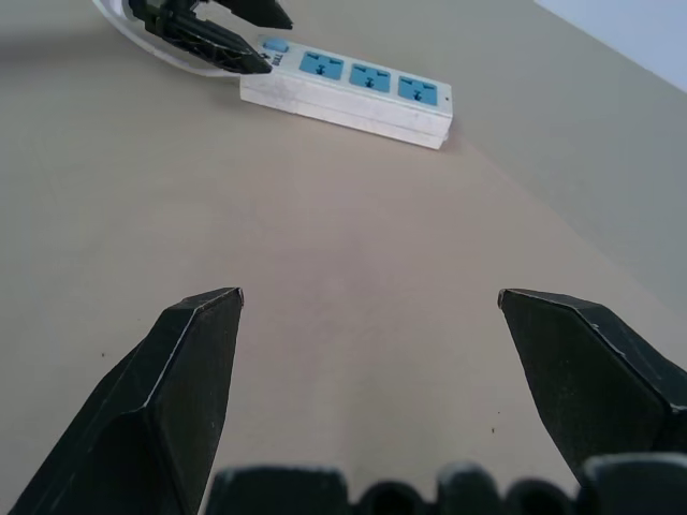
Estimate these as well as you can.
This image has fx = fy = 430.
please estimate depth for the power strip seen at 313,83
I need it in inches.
13.3 inches
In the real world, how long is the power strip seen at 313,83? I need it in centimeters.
15.2 centimeters
